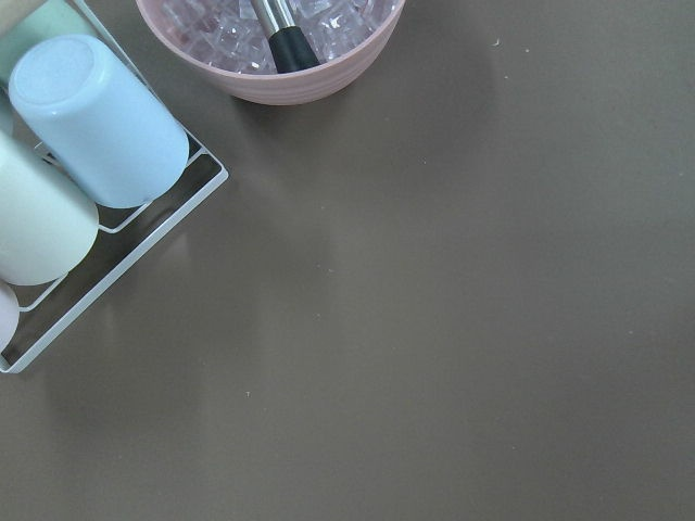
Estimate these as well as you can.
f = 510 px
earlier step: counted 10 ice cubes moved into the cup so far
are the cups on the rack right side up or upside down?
upside down
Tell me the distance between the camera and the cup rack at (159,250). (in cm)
40.1 centimetres
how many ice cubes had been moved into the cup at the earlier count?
10 ice cubes had been moved.
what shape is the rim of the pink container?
it's round.
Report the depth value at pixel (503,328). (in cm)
37.6 centimetres
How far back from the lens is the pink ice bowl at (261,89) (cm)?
34.2 centimetres
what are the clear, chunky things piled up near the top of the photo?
ice cubes
